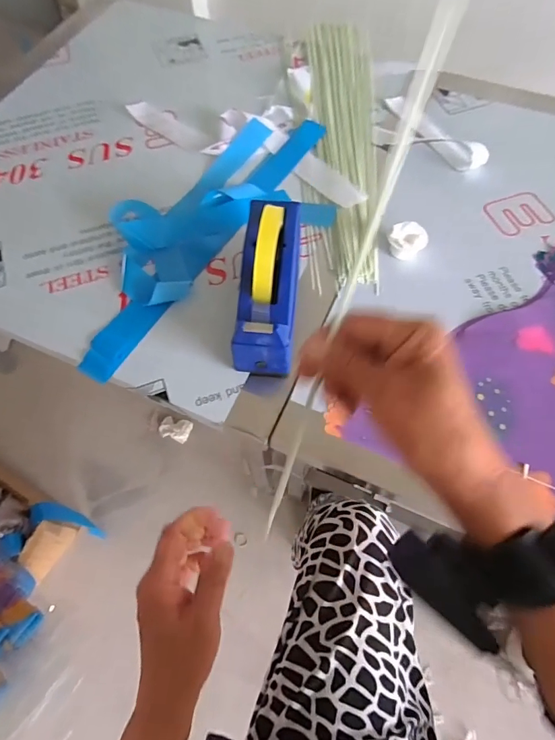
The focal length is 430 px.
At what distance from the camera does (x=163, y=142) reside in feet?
2.391

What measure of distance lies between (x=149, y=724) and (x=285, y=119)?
0.822m

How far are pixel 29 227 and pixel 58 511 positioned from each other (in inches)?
19.56

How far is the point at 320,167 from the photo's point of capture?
68.9 centimetres

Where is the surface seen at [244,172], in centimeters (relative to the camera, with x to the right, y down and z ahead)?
(-5.3, -32.2, 69.6)

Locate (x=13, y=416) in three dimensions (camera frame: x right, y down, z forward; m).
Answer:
(-0.661, 0.117, 1.067)

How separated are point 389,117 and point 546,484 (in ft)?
2.087

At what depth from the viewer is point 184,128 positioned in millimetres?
735

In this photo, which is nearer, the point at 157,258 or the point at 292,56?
the point at 157,258

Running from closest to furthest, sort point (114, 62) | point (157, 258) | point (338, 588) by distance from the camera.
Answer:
point (338, 588)
point (157, 258)
point (114, 62)

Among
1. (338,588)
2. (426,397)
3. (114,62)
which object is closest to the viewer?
(426,397)

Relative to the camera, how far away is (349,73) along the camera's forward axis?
0.793 meters

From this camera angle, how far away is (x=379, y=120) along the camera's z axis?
0.742 meters

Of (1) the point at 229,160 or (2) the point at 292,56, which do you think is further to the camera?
(2) the point at 292,56

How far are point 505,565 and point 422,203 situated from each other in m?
0.555

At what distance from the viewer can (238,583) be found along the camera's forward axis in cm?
85.4

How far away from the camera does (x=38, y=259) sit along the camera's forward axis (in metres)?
0.620

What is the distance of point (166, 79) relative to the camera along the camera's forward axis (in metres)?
0.807

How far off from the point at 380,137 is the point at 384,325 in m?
0.611

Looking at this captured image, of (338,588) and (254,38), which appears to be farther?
(254,38)

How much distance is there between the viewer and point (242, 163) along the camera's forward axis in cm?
70.1

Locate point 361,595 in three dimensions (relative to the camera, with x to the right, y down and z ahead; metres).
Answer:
(0.077, 0.207, 0.392)

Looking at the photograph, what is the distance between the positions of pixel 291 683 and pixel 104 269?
0.551 meters
